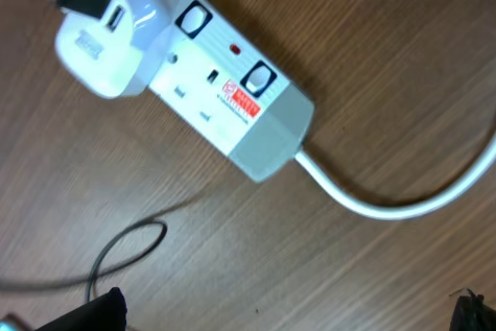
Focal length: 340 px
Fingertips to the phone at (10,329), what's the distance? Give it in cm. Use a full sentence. The separation between the fingertips and the phone at (10,329) measures 39.0 cm.
